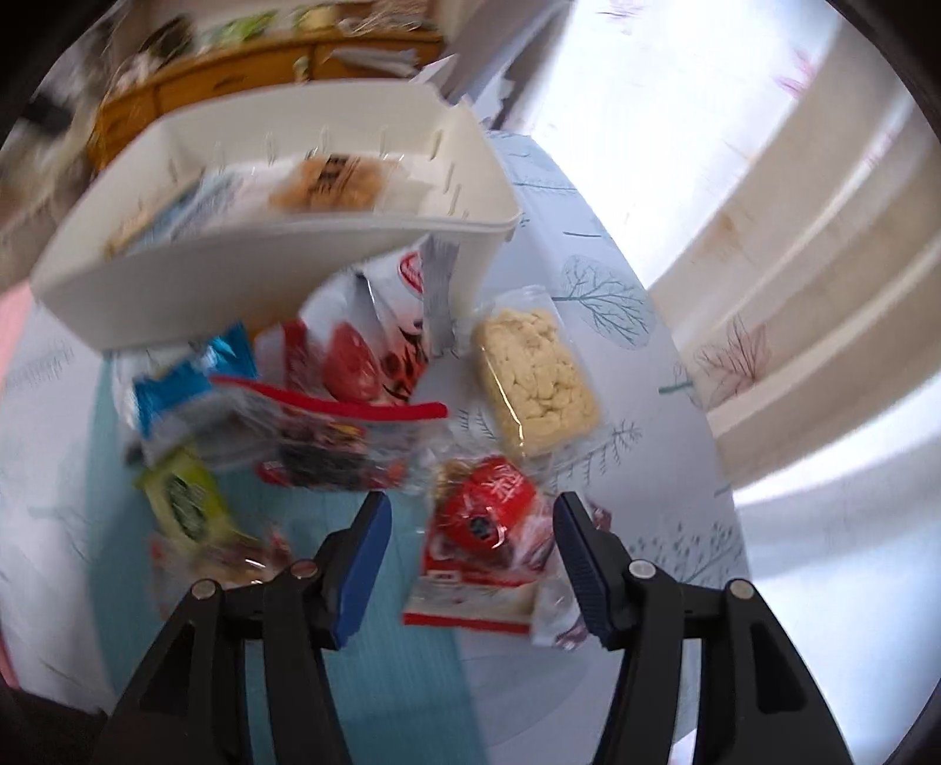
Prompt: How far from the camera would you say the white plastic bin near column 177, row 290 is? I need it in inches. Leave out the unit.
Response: 5.3

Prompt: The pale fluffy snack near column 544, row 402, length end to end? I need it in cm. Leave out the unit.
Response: 8.3

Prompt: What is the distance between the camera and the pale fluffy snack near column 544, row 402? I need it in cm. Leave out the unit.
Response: 18.8

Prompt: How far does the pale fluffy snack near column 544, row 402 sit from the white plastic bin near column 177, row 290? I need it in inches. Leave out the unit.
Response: 8.2

